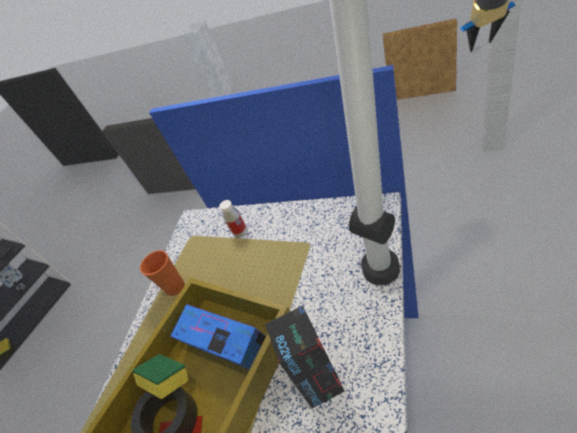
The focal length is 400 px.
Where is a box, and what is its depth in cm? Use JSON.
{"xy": [304, 356], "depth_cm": 59.3}
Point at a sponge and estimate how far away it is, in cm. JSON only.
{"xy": [160, 375], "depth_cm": 73.4}
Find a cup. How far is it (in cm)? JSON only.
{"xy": [165, 274], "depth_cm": 93.1}
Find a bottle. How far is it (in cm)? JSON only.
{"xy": [233, 219], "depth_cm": 102.1}
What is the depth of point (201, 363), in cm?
84.1
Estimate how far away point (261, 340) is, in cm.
79.6
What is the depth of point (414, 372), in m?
1.556
